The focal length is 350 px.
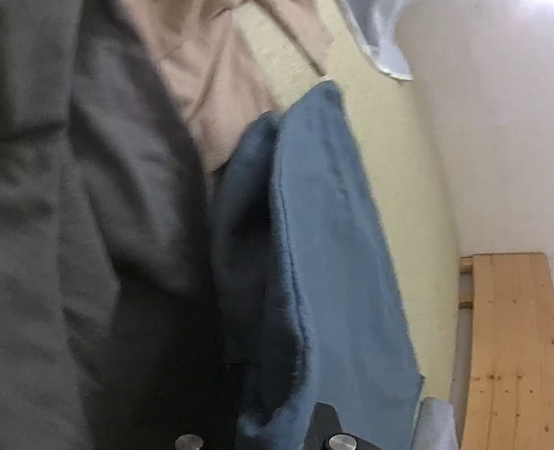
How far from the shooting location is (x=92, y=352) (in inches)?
4.26

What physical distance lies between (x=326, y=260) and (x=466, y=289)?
4.587 ft

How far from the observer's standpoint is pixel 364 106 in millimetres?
481

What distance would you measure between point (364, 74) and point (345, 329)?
0.416m

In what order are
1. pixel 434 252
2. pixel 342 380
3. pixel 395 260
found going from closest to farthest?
pixel 342 380 < pixel 395 260 < pixel 434 252

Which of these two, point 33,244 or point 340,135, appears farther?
point 340,135

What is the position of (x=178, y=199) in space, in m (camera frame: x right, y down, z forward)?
(-0.043, -0.012, 0.151)

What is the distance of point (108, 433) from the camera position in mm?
107

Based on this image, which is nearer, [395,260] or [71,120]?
[71,120]

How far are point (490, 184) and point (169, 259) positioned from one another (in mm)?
1445

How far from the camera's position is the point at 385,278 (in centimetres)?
42.9

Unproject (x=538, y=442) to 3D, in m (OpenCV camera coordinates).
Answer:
(0.899, 0.665, 0.759)

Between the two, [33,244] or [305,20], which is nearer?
[33,244]

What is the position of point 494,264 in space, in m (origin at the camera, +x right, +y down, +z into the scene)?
(1.008, 0.138, 1.401)

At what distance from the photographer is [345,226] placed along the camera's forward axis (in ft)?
1.076

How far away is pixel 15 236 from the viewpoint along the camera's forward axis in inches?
3.28

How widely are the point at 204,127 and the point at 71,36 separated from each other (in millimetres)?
104

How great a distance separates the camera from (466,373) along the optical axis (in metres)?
1.123

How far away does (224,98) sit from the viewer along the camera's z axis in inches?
8.00

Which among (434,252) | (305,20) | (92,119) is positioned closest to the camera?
(92,119)

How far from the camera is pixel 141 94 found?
133mm

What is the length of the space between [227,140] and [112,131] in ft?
0.281

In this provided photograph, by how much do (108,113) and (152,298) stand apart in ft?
0.254
